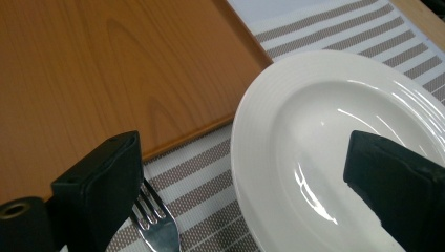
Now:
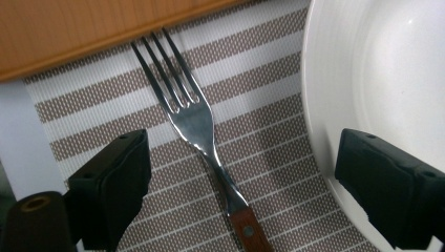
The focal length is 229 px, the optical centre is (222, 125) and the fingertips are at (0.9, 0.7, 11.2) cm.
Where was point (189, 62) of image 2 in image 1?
[155, 186]
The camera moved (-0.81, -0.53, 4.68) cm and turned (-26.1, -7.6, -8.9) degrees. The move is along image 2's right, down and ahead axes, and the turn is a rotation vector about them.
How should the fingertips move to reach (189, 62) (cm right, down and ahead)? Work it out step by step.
Match in image 1: (155, 186)
Lens distortion: small
With the camera's turn undone = (155, 186) rotated by (26.1, 7.6, 8.9) degrees = (187, 71)
Shift in y = 71 - 62 = 9 px, too small to triangulate
Estimated depth: about 13.2 cm
Right of the camera = (x - centre x) * depth / focal length = (189 - 222) * 13.2 / 229 = -1.9 cm
Down from the camera = (y - centre y) * depth / focal length = (62 - 125) * 13.2 / 229 = -3.6 cm
Offset = (right, down, depth) - fingertips = (-1.9, -3.6, 13.2) - (0.9, 0.7, 11.2) = (-2.8, -4.3, 2.0) cm
Between the fingers? no
